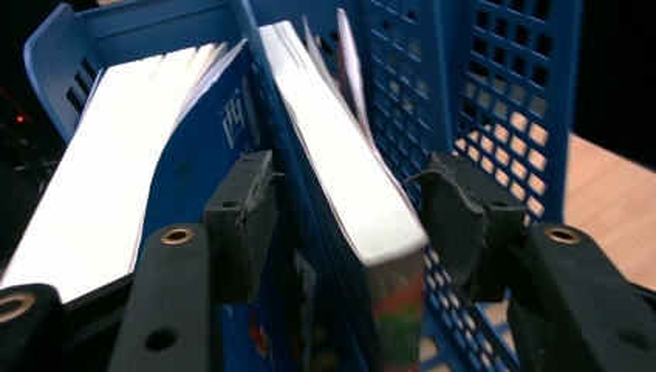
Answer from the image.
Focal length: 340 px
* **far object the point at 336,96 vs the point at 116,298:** The point at 336,96.
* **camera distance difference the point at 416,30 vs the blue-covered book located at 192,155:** 36 millimetres.
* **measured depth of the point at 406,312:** 95 millimetres.
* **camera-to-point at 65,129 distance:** 128 millimetres.
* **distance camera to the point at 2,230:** 1189 millimetres.
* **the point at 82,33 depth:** 177 millimetres.
